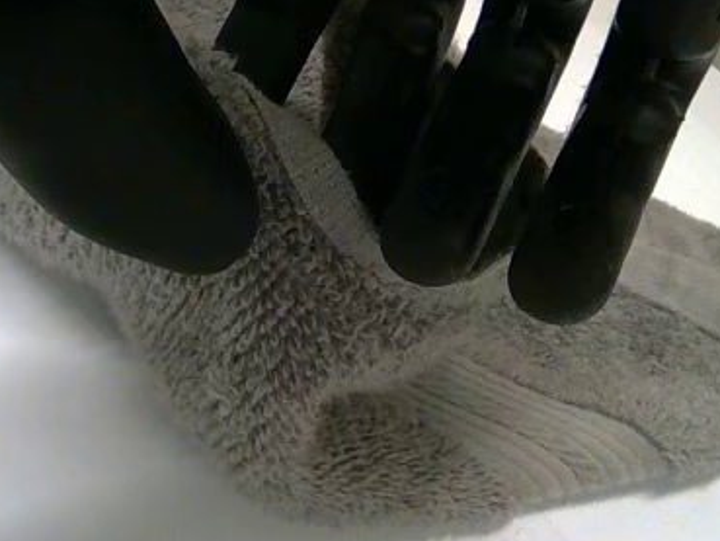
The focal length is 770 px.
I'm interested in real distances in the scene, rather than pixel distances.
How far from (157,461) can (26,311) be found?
0.043m

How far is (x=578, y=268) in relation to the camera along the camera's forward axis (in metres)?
0.118

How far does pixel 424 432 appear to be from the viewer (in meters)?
0.178

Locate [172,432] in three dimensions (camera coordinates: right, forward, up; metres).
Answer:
(-0.039, 0.158, -0.034)

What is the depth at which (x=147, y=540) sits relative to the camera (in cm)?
14.1

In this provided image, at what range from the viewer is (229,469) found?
0.156 metres

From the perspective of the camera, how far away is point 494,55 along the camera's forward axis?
0.410 ft

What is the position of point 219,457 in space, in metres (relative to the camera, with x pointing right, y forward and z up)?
(-0.029, 0.155, -0.039)

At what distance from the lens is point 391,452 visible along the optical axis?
0.171 m

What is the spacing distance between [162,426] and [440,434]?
0.211ft

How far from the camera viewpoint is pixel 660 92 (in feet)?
0.386

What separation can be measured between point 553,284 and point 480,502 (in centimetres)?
8.4

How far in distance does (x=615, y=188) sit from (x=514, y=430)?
92 mm

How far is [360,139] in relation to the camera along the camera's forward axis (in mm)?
139

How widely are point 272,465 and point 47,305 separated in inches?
2.36

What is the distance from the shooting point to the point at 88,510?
14.0cm

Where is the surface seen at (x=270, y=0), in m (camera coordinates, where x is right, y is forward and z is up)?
(-0.017, 0.144, 0.050)

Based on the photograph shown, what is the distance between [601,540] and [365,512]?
73mm
